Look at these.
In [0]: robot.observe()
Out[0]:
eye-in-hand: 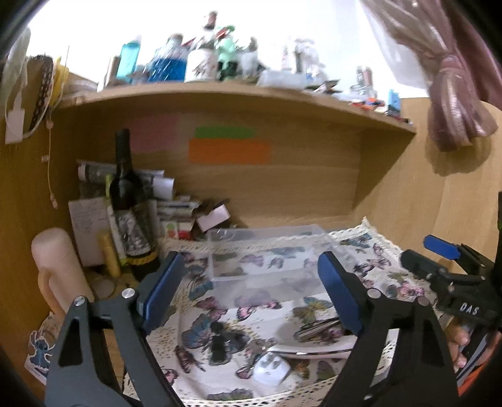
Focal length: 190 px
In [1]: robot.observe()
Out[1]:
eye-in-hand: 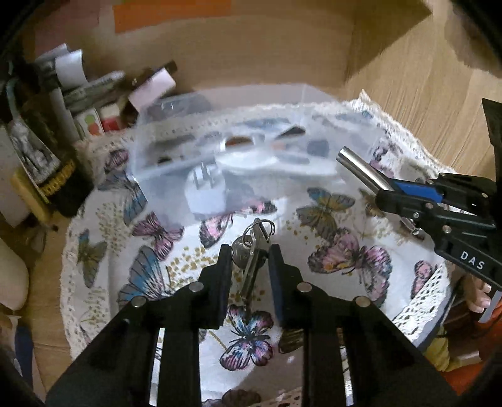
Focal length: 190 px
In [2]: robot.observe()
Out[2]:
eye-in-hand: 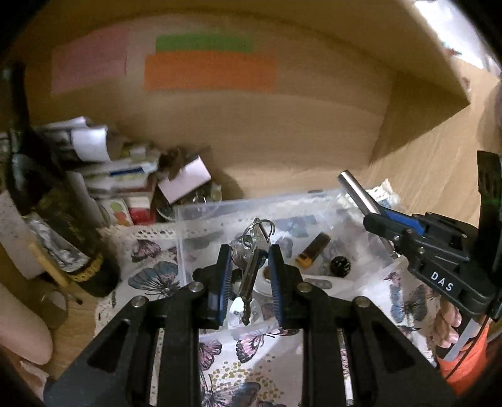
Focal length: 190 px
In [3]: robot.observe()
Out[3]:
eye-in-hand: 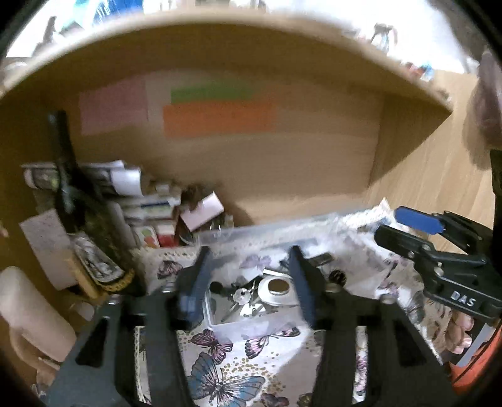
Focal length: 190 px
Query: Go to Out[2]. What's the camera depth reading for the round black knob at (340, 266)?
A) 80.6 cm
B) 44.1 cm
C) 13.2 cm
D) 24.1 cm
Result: D)
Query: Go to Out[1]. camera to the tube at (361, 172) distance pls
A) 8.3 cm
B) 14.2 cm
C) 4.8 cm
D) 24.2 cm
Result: B)
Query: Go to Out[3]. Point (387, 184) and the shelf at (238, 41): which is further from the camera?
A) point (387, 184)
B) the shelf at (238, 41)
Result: A)
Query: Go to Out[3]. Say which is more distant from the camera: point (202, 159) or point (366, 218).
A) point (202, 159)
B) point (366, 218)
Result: B)
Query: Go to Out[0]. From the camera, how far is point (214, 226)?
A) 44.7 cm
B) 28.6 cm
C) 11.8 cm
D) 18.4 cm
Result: A)
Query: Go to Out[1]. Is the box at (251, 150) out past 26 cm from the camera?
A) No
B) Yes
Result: A)
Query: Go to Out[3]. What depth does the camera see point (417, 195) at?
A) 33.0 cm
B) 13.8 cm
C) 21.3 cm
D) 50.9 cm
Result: A)
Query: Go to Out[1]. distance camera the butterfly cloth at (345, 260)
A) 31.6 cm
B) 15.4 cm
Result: B)
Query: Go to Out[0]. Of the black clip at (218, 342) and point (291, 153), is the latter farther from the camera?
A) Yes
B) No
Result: A)
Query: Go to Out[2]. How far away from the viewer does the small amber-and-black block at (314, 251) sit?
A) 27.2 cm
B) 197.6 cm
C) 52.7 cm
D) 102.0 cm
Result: A)
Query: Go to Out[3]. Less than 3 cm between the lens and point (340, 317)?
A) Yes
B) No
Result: B)
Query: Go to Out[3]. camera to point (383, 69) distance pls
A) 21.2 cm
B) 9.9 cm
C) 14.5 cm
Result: C)
